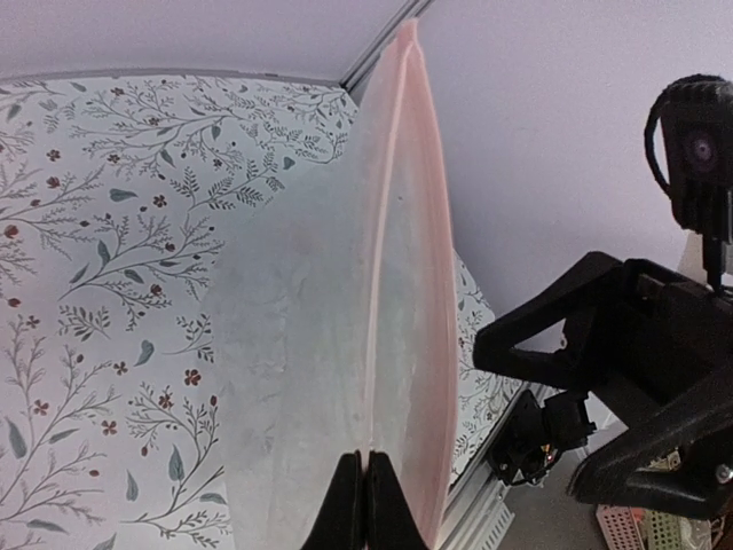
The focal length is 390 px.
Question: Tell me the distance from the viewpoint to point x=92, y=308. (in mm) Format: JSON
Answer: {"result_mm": 297}

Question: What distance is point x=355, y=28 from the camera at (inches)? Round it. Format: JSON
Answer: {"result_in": 27}

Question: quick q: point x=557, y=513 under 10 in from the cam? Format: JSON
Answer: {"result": false}

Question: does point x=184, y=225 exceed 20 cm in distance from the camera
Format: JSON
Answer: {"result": true}

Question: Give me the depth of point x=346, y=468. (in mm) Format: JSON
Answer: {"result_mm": 82}

